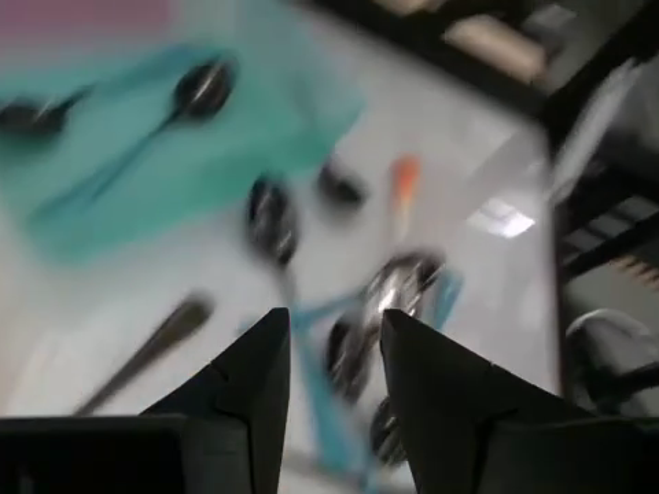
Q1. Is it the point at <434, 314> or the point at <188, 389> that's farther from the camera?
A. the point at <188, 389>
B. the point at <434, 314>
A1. B

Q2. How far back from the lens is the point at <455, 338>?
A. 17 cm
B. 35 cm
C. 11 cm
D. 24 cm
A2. B

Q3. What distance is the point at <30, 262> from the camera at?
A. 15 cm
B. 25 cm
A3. B

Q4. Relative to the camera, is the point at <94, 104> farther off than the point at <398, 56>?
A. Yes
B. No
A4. B

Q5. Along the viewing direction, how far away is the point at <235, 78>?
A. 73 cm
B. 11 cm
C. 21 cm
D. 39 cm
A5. D

